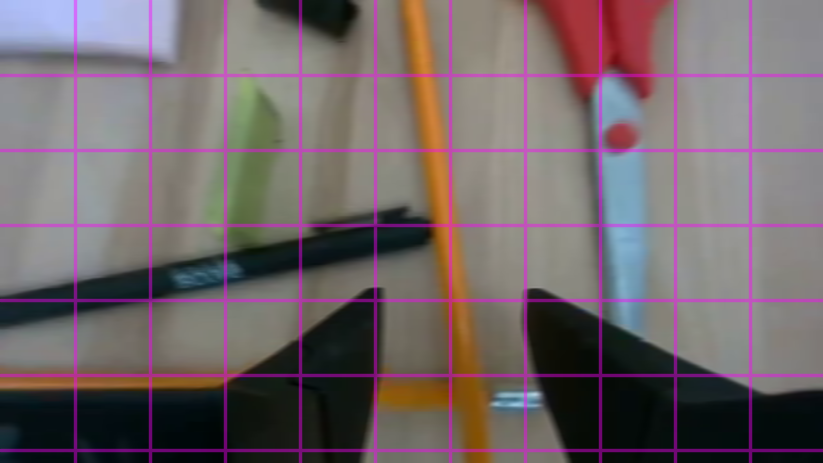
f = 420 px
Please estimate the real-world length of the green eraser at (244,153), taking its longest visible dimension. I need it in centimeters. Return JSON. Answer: {"estimate_cm": 4.5}
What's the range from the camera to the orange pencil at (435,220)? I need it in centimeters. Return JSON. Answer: {"estimate_cm": 12.8}
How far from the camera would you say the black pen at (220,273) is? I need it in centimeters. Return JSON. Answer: {"estimate_cm": 11.9}
